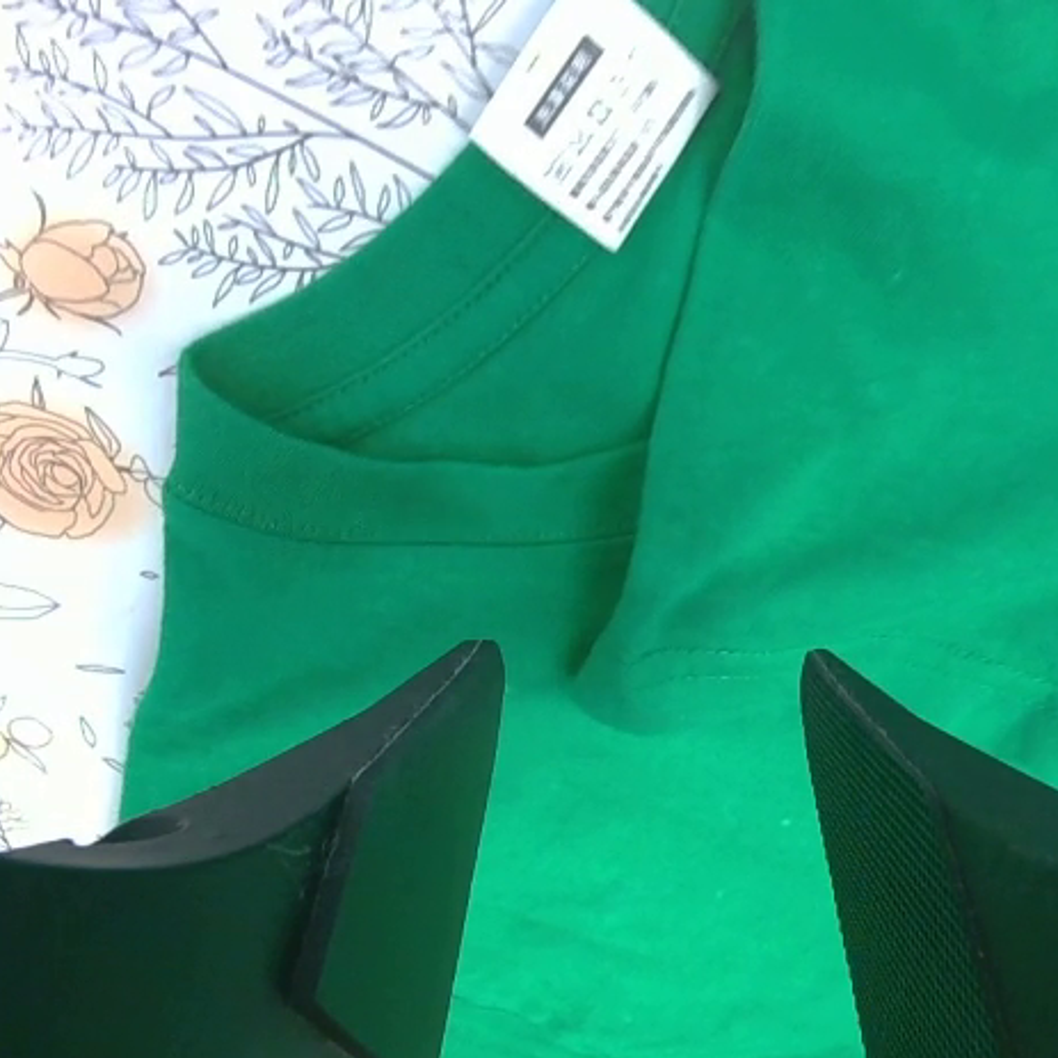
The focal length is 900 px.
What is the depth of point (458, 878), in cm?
12.2
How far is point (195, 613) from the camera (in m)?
0.164
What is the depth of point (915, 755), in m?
0.095
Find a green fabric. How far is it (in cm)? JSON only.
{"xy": [976, 378], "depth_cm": 17.0}
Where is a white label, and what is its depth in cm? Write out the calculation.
Pixel: (595, 113)
Edges: (520, 57), (676, 161)
Size in the image = √((676 - 520)² + (161 - 57)²) = 187 px
True size ≈ 2.9 cm
Distance from the camera = focal length · true size / size in the image = 900 · 2.9 / 187 = 14.0 cm
